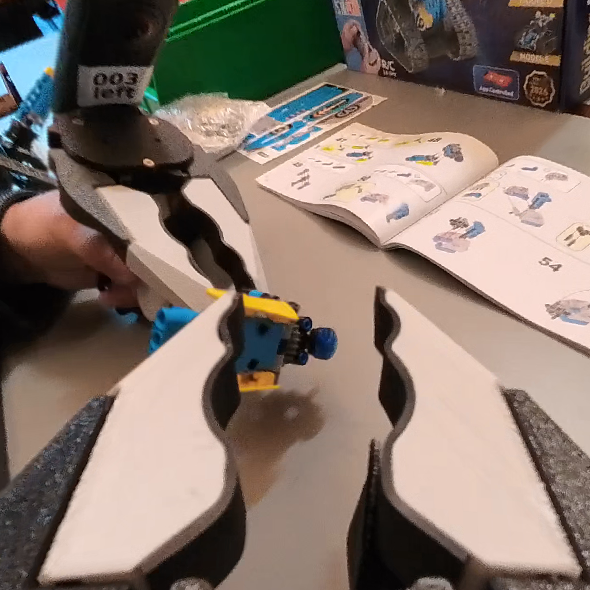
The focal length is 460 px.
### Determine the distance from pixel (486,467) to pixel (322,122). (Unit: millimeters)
Approx. 513 mm

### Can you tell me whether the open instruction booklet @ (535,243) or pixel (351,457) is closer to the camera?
Pixel (351,457)

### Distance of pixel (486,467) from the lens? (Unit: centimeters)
Approx. 7.2 cm

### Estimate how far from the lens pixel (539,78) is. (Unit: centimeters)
Approx. 41.2 cm

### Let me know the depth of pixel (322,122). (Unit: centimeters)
Approx. 53.7 cm

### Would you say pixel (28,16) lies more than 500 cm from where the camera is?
No

